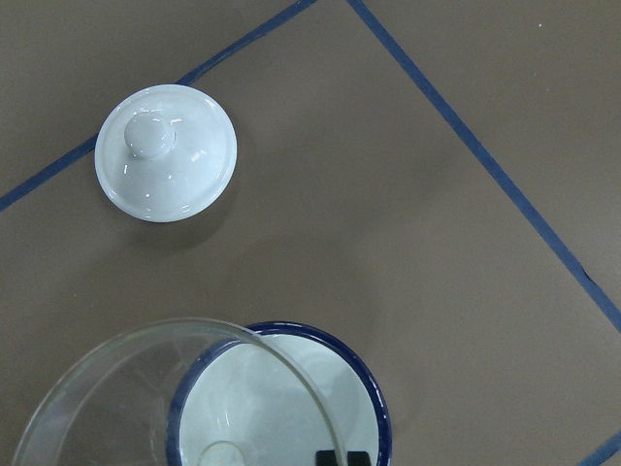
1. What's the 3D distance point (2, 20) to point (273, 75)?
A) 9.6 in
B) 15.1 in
A
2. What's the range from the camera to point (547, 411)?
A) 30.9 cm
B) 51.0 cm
A
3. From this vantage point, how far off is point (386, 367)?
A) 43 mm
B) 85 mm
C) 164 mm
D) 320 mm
D
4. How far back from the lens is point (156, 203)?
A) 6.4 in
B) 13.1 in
B
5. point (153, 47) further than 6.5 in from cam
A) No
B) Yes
B
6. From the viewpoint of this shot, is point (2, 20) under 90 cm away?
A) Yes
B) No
A
